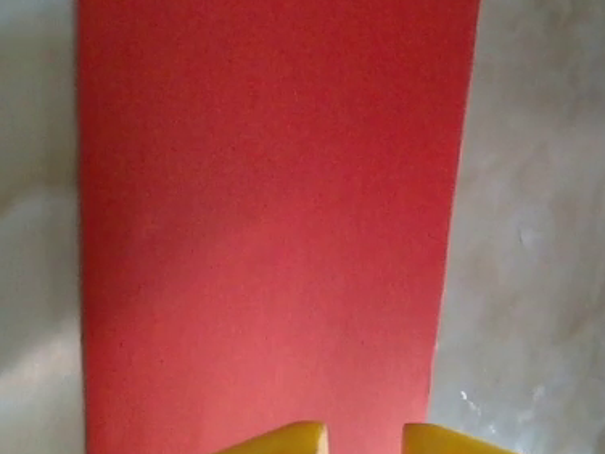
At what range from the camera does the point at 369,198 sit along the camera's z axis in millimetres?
147

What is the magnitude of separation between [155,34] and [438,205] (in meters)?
0.088

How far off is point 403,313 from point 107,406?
80 millimetres

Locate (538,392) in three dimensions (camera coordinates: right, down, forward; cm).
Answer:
(9.0, 6.3, 23.5)

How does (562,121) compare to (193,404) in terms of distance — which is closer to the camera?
(193,404)

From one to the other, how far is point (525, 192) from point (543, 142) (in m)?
0.016

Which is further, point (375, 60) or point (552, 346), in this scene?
point (552, 346)

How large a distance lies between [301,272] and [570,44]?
11.6 centimetres

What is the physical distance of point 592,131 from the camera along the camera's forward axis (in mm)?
211

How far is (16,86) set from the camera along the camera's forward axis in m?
0.094

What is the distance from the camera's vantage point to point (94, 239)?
4.21 inches

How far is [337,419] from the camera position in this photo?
160mm

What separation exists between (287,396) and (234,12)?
0.084 meters

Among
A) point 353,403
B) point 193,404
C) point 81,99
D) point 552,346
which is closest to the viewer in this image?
point 81,99

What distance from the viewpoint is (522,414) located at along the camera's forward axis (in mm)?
230

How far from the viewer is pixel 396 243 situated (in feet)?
0.517

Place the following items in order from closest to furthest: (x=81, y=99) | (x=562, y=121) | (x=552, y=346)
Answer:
1. (x=81, y=99)
2. (x=562, y=121)
3. (x=552, y=346)

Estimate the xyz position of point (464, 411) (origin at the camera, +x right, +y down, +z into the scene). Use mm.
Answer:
(53, 60, 202)

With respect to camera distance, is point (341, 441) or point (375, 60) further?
point (341, 441)

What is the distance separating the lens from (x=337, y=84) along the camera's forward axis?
132mm

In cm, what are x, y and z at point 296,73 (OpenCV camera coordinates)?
(-0.1, -3.0, 12.4)

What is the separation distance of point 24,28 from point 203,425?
0.082 m

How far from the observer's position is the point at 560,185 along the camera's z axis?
0.675 ft
